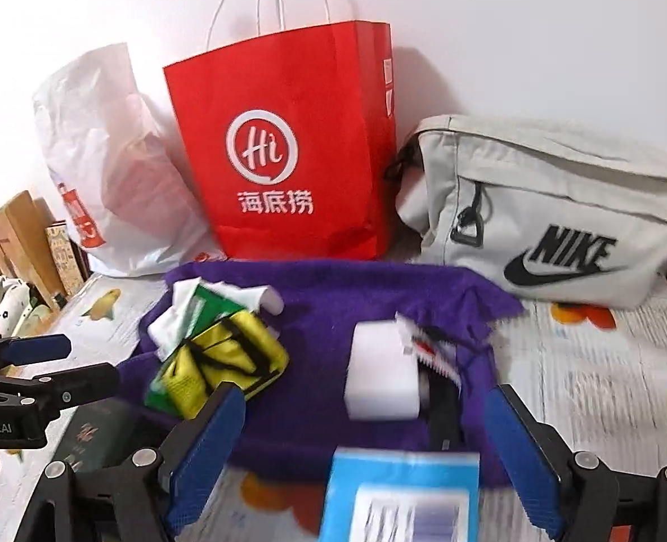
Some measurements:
Q1. If I'm looking through this camera, how far away is the white block at (x=381, y=378), in cm? Say it as you would aloud.
A1. Twenty-three centimetres.

Q2. I need to know which is nearer the camera, the point at (x=511, y=342) or the point at (x=99, y=238).
A2. The point at (x=511, y=342).

Q3. Is distance camera to the point at (x=271, y=187) smaller than 83 centimetres?
A3. Yes.

Q4. What's the range from the camera to the point at (x=436, y=222), in cm? Say it as you would aloud.
A4. Thirty-five centimetres.

